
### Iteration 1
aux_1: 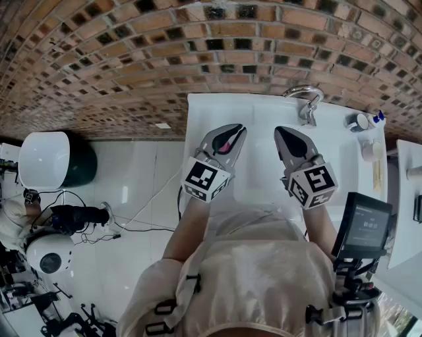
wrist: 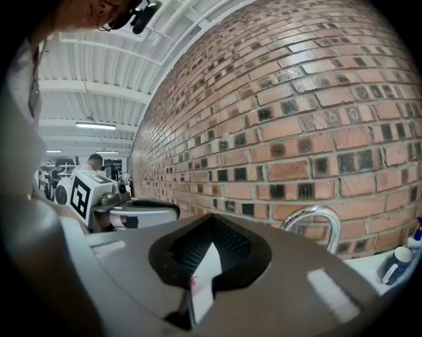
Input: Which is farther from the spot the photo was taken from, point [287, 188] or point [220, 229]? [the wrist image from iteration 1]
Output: Point [287, 188]

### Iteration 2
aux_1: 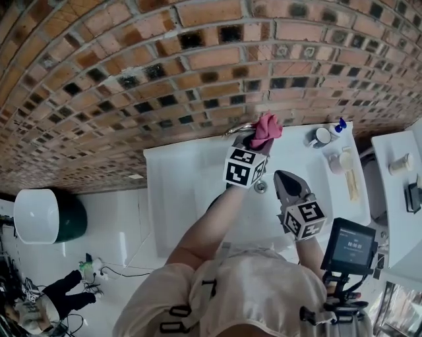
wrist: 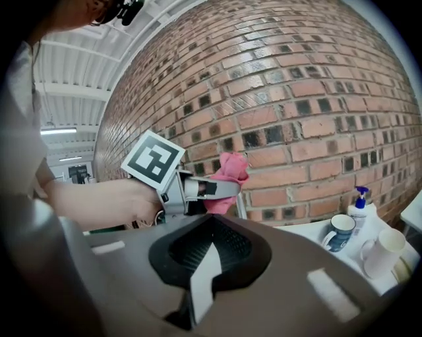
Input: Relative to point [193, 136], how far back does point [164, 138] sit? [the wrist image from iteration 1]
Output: Approx. 29 cm
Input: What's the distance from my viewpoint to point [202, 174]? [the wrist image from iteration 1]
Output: Approx. 47 cm
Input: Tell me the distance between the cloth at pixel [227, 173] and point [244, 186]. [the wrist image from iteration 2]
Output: Approx. 15 cm
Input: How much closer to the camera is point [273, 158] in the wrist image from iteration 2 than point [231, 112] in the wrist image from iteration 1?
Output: 10 cm
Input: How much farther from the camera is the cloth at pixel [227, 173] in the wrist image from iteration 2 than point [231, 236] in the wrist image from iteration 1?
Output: 11 cm
